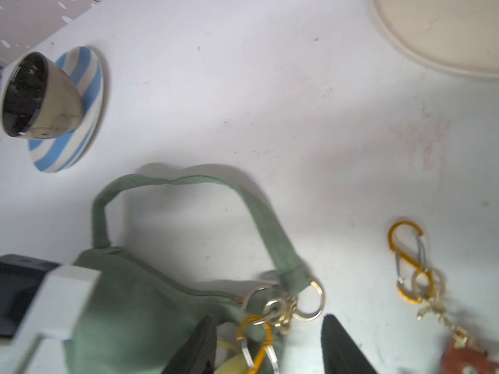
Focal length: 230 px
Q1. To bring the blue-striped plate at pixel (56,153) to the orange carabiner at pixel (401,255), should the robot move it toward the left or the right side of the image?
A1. right

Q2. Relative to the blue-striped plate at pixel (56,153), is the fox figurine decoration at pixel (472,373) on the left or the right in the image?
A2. right

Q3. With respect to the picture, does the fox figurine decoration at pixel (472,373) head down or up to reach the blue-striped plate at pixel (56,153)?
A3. up

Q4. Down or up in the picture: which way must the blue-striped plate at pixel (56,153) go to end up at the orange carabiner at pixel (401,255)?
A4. down

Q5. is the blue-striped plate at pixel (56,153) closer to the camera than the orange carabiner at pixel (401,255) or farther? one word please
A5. farther

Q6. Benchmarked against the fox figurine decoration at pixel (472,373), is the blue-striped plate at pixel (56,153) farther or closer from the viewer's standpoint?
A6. farther

